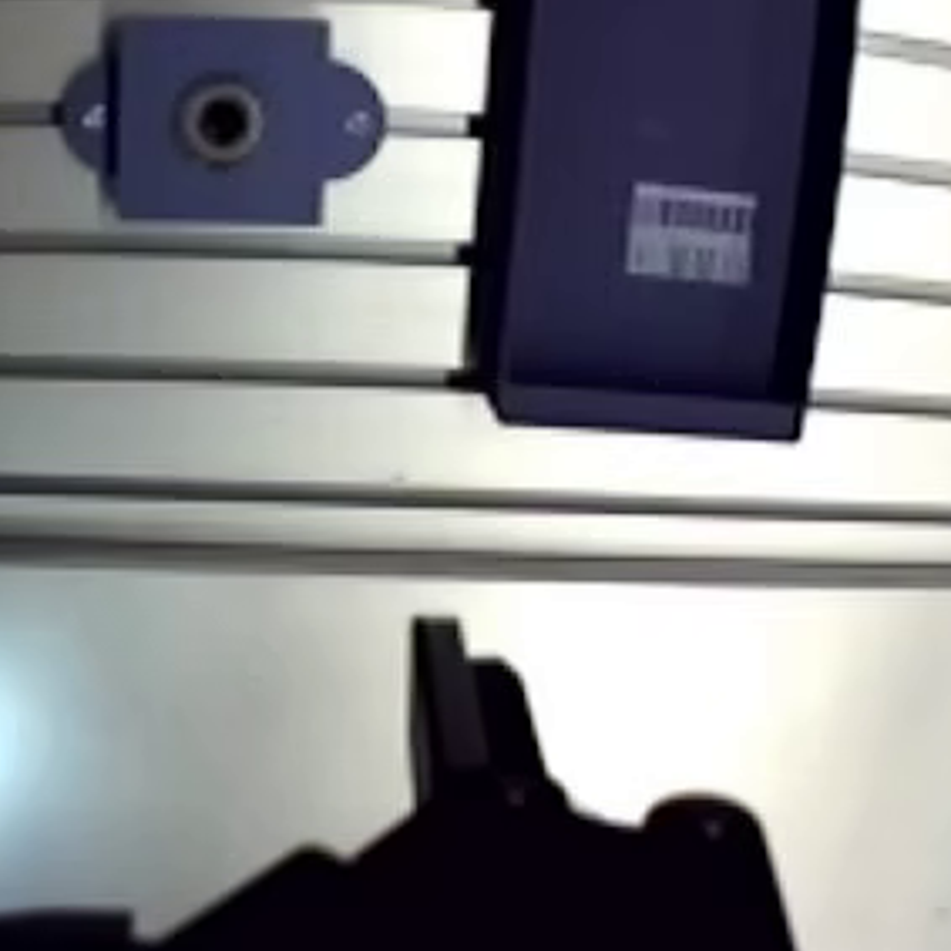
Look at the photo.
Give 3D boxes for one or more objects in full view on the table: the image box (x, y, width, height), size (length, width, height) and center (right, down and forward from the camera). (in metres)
- blue mounting block: [60, 17, 326, 208], [0.117, 0.071, 0.028], [-0.089, -0.130, 0.449] m

